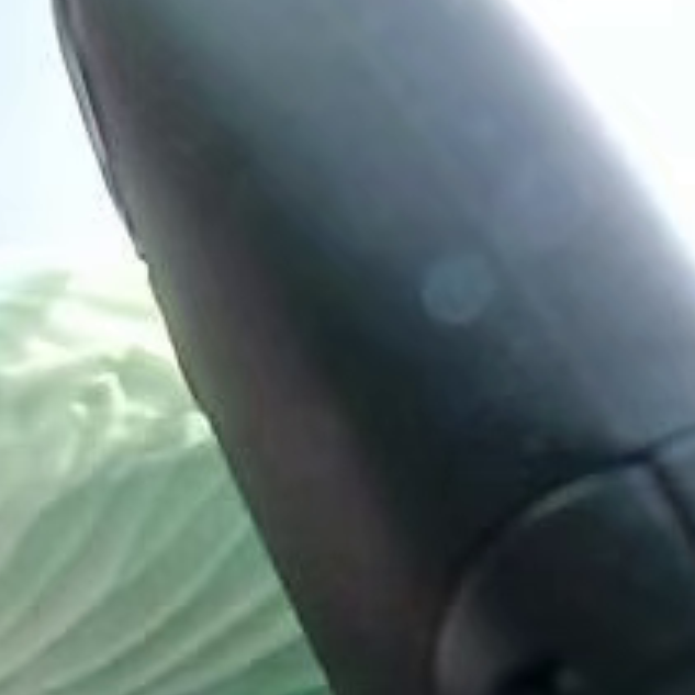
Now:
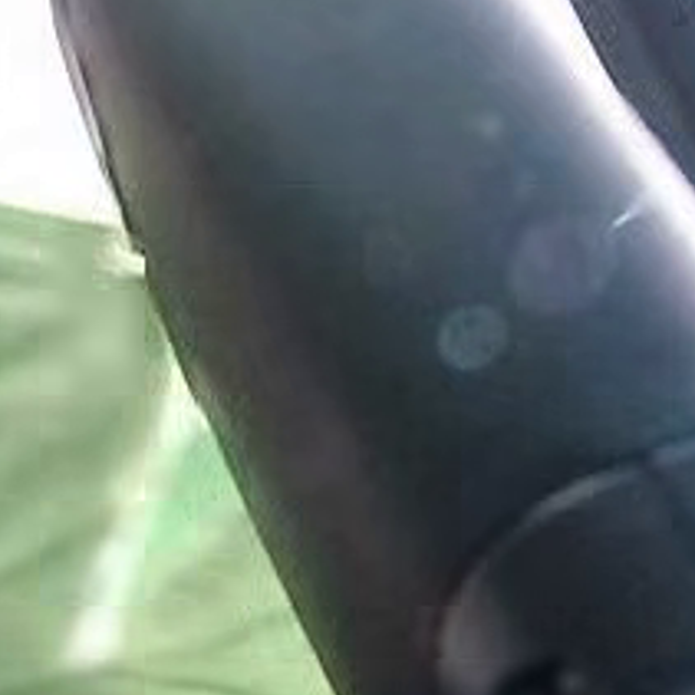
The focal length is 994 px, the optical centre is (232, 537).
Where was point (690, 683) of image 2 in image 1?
on the gripper
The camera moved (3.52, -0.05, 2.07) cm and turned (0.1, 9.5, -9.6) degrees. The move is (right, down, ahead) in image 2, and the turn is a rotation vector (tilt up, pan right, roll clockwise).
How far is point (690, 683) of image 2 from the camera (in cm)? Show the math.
Match in image 1: it moves with the camera, so can't triangulate
Estimated depth ≈ 5.5 cm
